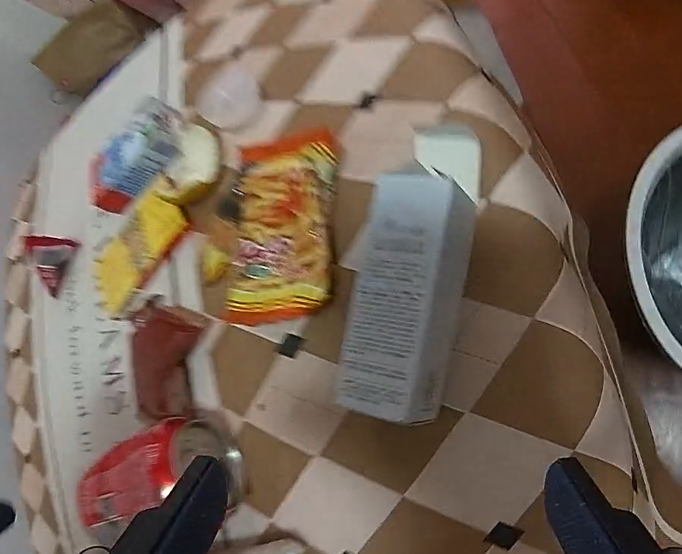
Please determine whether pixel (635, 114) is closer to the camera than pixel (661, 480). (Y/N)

N.

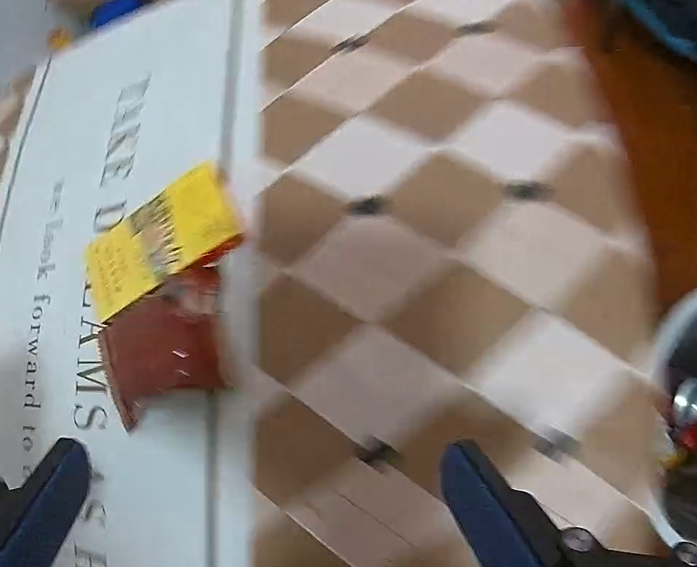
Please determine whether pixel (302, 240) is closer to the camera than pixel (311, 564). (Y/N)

N.

